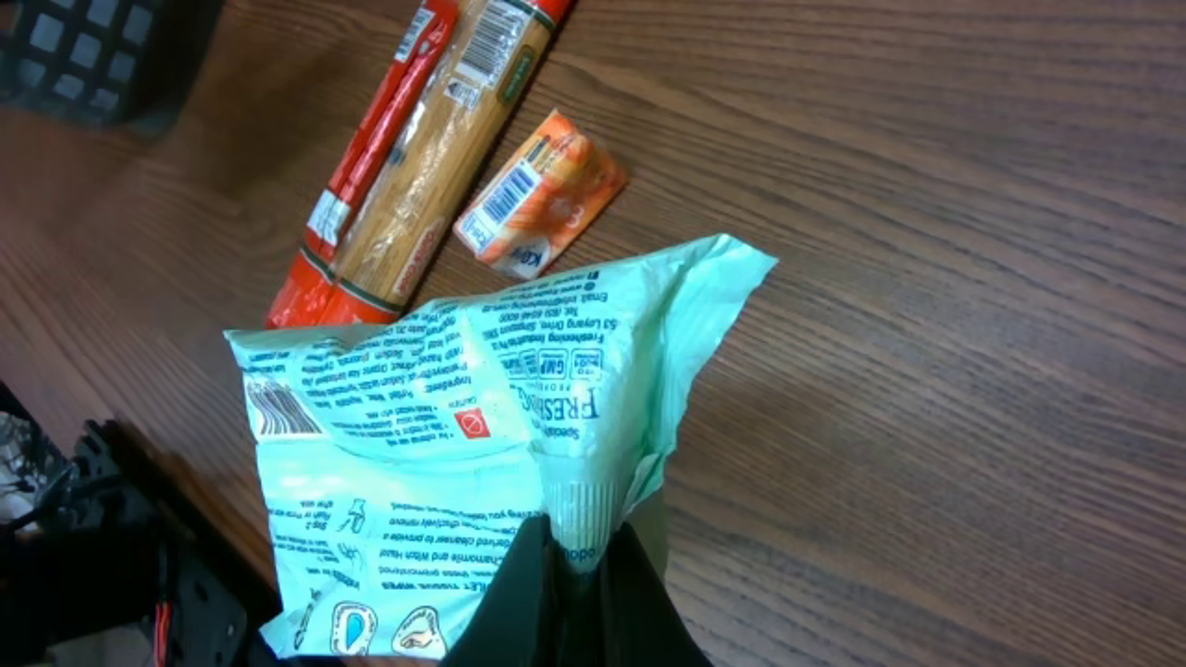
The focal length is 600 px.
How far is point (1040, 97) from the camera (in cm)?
22.9
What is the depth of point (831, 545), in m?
0.240
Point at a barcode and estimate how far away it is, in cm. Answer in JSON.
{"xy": [488, 47], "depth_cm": 31.9}
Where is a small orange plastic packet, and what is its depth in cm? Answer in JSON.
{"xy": [558, 182], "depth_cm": 26.9}
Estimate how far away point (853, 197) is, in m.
0.255
